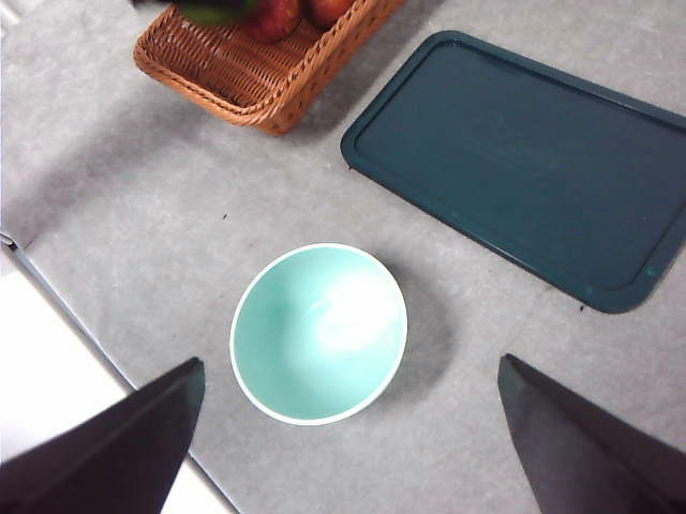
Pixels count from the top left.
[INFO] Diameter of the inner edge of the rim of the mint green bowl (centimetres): 11.1
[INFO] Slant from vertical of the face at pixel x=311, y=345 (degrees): 66
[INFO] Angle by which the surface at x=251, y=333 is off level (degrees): 66
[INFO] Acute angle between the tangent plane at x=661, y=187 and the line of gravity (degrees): 89
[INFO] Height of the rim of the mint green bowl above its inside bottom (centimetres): 5.9
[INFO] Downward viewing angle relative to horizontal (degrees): 62
